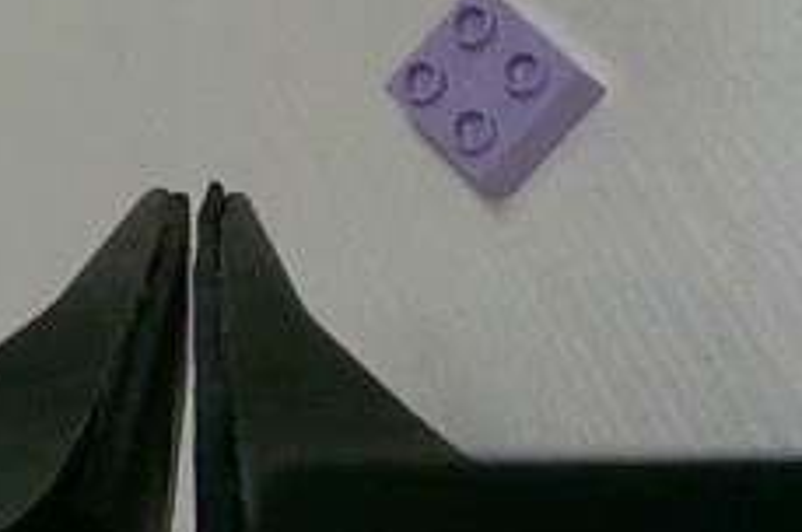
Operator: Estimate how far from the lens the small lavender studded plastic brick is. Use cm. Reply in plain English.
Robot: The distance between the camera and the small lavender studded plastic brick comes out to 28.6cm.
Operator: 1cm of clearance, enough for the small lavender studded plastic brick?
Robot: No
